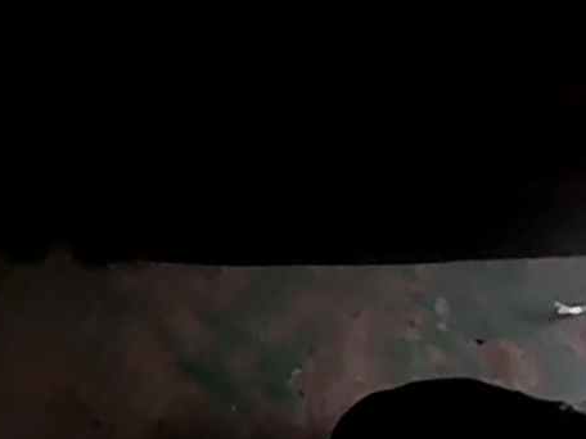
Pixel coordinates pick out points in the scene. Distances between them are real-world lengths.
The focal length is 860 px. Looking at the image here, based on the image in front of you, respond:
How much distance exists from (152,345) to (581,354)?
498 mm

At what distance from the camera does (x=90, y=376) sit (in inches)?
37.16

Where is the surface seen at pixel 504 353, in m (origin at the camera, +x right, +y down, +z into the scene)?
(0.241, 0.157, 1.037)

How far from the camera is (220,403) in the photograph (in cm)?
94.7

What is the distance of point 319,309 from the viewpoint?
1.044 m

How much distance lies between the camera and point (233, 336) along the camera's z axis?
997 mm

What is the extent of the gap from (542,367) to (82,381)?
0.524 meters

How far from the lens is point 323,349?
3.278 feet

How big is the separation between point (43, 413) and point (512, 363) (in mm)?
538

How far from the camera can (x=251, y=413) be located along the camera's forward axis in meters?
0.935

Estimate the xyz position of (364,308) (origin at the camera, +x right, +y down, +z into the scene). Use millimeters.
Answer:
(83, 109, 1056)

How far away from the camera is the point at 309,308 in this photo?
3.424 ft

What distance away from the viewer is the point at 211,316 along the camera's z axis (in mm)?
1011

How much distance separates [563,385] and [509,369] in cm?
6.0

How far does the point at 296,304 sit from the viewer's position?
104.1cm

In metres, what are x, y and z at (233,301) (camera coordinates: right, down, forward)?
(-0.072, 0.098, 1.023)
